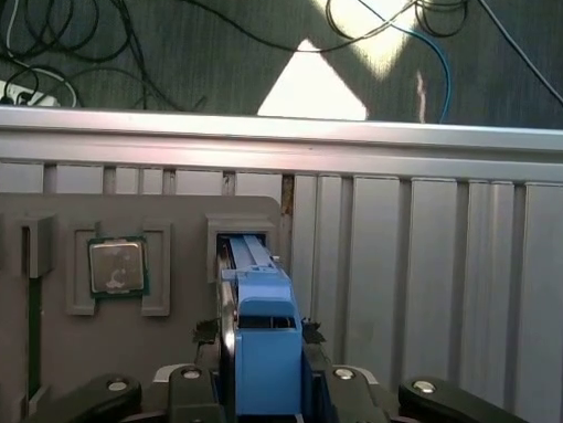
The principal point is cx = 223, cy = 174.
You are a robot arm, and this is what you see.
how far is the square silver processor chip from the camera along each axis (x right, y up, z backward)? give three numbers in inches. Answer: (-2.5, -2.4, -10.6)
